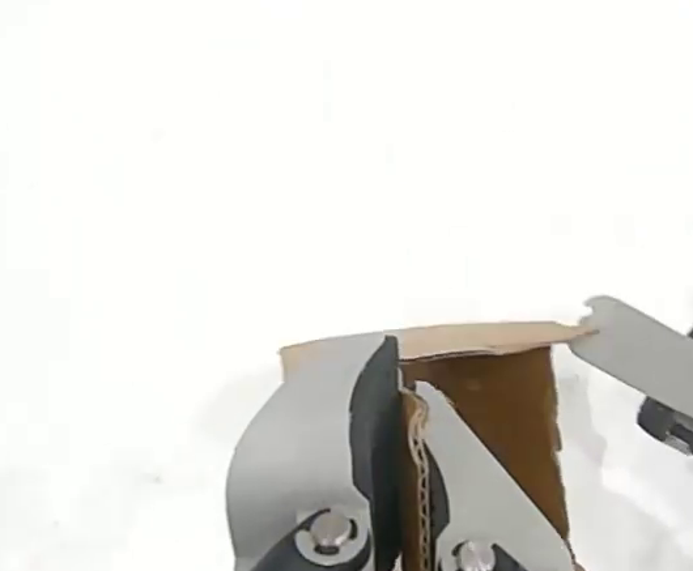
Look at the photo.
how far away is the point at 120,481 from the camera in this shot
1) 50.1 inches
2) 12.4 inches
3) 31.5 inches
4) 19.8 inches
2)
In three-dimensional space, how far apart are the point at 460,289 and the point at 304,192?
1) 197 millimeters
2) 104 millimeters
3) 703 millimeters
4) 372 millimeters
2)
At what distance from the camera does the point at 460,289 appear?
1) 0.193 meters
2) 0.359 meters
2)
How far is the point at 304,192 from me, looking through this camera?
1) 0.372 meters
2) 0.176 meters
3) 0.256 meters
1)
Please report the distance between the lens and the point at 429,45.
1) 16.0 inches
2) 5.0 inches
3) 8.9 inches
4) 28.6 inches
1)
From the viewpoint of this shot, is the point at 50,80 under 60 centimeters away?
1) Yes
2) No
1)
